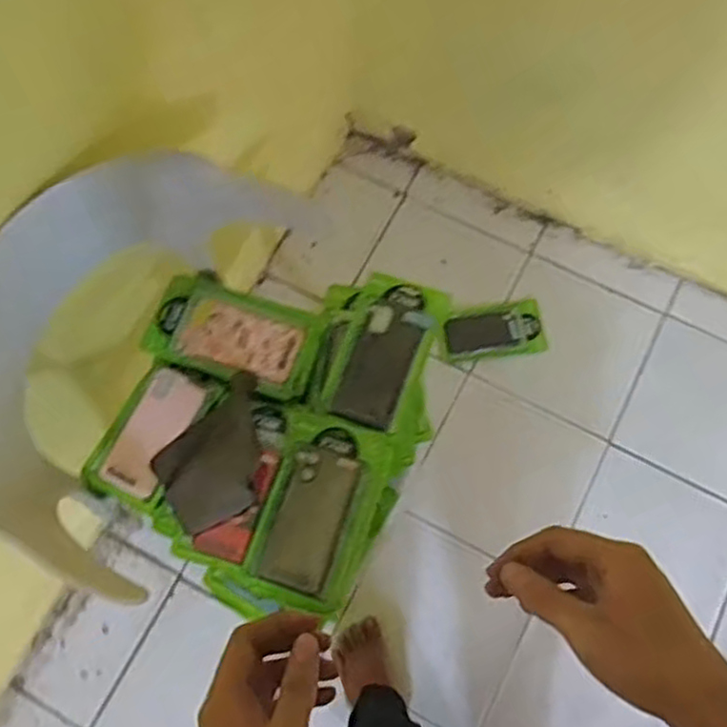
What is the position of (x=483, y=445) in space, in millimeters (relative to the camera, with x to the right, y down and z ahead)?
(227, 155, 1393)

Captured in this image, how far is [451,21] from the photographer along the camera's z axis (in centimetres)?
127.5

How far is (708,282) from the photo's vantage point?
1.444 m

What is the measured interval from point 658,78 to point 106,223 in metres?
0.860

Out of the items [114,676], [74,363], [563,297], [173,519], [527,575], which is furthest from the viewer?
[563,297]

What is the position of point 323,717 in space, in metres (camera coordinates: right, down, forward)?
(-0.066, 0.585, 1.218)

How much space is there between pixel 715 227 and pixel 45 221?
3.669ft

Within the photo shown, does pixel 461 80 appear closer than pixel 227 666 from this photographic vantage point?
No

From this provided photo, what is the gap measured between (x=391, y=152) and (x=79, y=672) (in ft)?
3.836

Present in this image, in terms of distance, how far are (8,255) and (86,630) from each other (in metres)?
0.782

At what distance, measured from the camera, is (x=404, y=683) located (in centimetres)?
123.6

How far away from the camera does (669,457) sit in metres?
1.375

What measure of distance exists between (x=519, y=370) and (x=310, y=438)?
26.01 inches

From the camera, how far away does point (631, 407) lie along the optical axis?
140.7cm

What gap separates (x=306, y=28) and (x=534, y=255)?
0.620 meters

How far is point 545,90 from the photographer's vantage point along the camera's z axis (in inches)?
51.24

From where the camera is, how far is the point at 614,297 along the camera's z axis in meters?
1.455

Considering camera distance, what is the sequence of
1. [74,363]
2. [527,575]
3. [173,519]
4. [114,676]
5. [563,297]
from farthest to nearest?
[563,297]
[114,676]
[74,363]
[173,519]
[527,575]

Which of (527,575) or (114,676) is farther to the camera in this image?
(114,676)

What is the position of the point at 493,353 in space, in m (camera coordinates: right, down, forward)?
(0.253, -0.020, 1.433)

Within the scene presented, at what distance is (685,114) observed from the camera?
46.03 inches

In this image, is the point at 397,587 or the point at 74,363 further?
the point at 397,587

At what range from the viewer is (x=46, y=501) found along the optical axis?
2.613 ft
